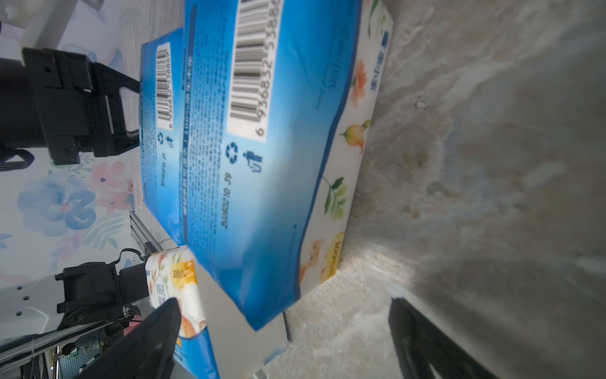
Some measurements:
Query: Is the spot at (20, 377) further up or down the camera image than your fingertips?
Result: down
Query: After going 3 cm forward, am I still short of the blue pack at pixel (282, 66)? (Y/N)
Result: N
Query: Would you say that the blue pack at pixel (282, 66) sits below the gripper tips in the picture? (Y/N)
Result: N
